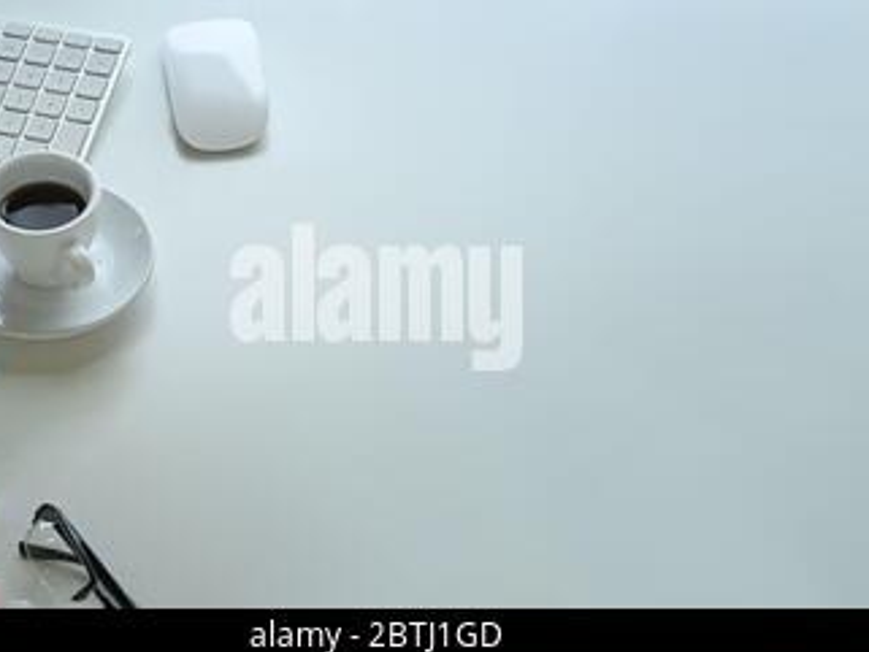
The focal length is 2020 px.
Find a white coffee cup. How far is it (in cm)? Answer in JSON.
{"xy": [47, 242], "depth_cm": 109.4}
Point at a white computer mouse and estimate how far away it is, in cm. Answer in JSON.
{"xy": [215, 85], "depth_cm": 121.8}
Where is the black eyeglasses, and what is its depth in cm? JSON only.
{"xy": [71, 555], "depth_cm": 103.8}
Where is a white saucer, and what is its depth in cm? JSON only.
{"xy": [41, 304], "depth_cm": 112.9}
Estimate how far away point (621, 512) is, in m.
1.070
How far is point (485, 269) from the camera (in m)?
1.159
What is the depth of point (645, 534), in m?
1.062
